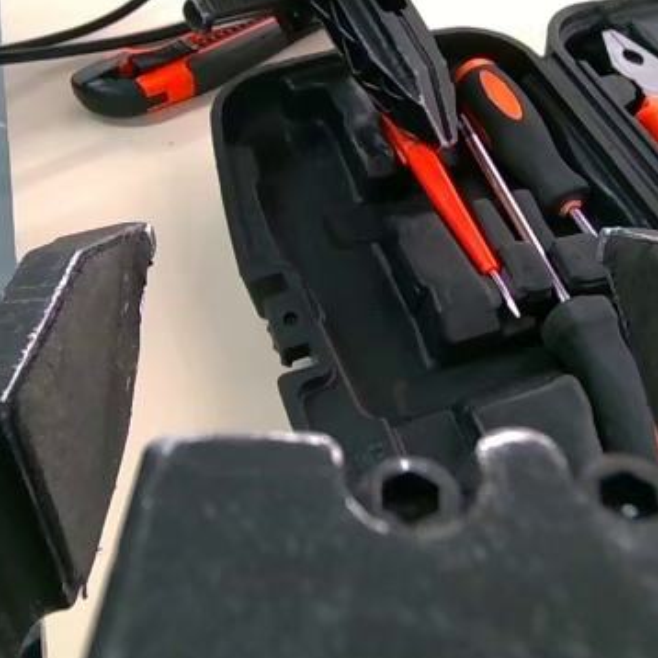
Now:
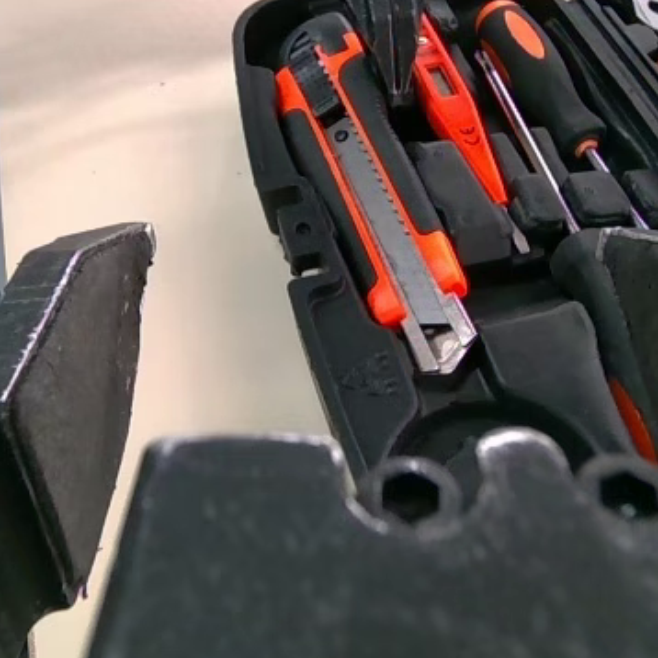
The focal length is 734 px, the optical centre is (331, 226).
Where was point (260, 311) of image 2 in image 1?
[252, 387]
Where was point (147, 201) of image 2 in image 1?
hidden
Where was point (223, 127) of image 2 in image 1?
[214, 199]
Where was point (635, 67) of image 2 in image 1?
[612, 121]
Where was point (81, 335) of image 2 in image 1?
on the gripper
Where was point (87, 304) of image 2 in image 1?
on the gripper
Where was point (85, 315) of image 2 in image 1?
on the gripper
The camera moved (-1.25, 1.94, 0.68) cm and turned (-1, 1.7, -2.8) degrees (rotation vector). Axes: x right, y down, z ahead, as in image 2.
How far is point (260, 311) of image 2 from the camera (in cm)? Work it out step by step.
In image 1: (252, 387)
Lens distortion: small
With the camera's turn undone = (252, 387) rotated by (1, -1.7, 2.8) degrees = (223, 370)
Parallax in y = 370 - 311 = 59 px
Pixels from centre = 370 - 226 = 144 px
Depth = (focal length * move down - pixels from centre * move ahead) / parallax = (734 * 1.94 - 144 * 0.68) / 59 = (1423.96 - 97.92) / 59 = 1326.04 / 59 = 22.5 cm
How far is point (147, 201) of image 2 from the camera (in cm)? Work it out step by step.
In image 1: hidden, so can't triangulate
Depth by eye ~ 25.4 cm
